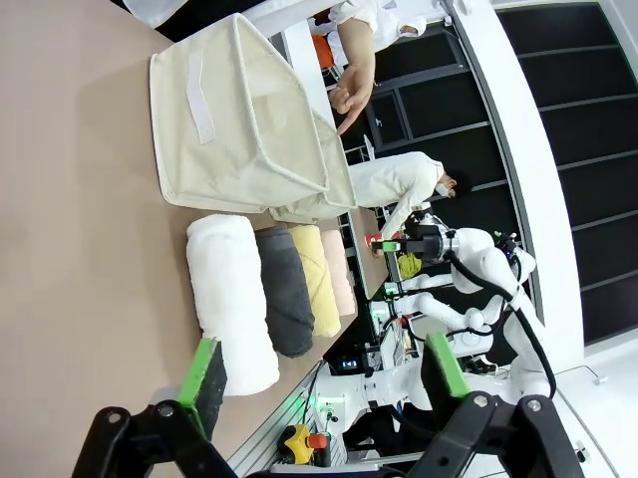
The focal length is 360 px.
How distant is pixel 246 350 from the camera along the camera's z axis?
38.2 cm

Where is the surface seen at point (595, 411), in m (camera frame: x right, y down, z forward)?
(2.613, 1.576, 2.413)

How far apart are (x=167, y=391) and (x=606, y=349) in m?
4.744

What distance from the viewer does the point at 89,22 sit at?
0.966ft

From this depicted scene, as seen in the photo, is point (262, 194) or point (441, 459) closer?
point (441, 459)

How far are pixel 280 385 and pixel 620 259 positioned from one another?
4.426 m

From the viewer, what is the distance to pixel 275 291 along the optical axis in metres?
0.537

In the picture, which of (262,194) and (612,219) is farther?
(612,219)

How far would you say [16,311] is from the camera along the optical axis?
7.63 inches

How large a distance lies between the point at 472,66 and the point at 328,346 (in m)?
3.935

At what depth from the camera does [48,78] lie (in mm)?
244

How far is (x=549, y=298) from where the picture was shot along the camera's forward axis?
3.456 meters

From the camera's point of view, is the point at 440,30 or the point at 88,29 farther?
the point at 440,30

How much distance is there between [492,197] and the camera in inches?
148.23

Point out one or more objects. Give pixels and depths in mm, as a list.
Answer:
- white towel [234,304]: 386 mm

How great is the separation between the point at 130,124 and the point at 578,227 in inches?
168.67

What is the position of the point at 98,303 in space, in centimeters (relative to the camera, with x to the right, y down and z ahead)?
(-19.3, 5.2, 27.5)

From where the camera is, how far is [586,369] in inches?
123.02
